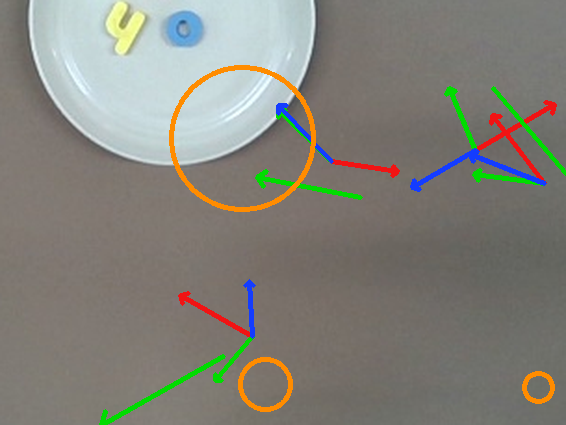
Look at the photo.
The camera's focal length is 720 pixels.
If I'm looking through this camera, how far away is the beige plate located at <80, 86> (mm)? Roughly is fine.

approximately 508 mm

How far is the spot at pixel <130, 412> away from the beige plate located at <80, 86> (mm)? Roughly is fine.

approximately 291 mm

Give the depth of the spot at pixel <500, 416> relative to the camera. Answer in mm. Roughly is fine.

approximately 662 mm

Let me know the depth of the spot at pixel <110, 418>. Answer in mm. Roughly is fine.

approximately 619 mm

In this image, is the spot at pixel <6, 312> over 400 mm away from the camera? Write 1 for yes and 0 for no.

1

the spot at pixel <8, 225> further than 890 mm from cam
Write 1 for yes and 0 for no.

0

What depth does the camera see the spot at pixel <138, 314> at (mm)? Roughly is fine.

approximately 588 mm

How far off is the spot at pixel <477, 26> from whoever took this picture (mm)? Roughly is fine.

approximately 542 mm

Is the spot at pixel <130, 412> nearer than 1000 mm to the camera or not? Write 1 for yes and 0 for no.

1

